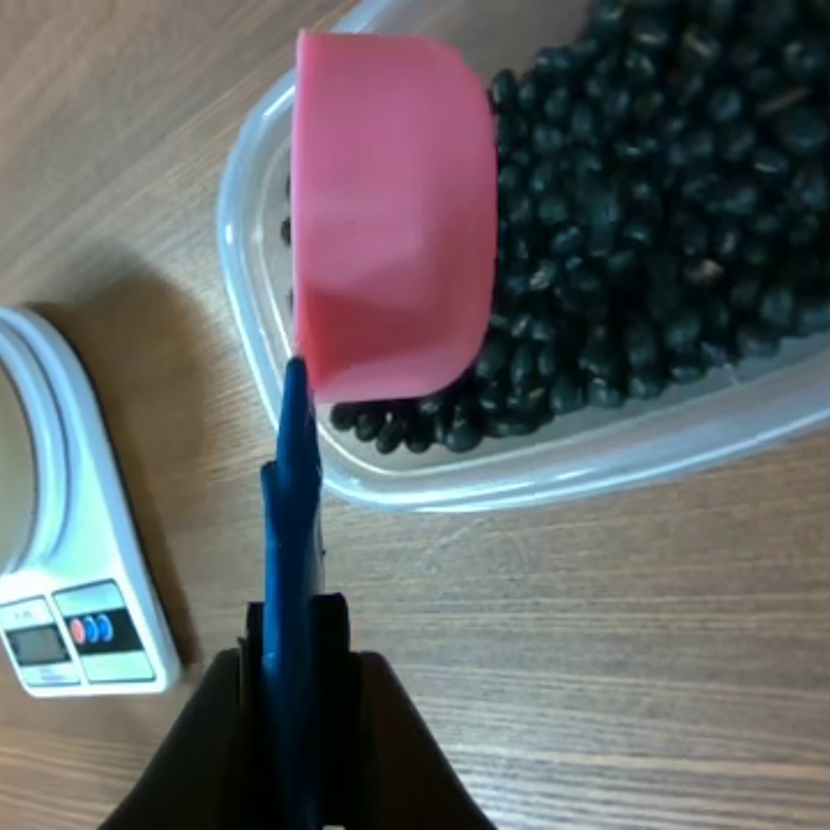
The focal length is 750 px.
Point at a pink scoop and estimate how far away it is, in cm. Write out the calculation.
Pixel: (393, 118)
Endpoints: (293, 216), (494, 216)
Apparent size = 494 − 293 = 201 px
True size ≈ 3.5 cm
Depth = focal length × true size / apparent size = 750 × 3.5 / 201 = 13.1 cm
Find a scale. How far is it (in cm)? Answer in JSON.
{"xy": [74, 607], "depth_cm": 39.6}
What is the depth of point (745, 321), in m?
0.163
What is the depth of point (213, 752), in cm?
6.7
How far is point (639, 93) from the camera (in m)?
0.182
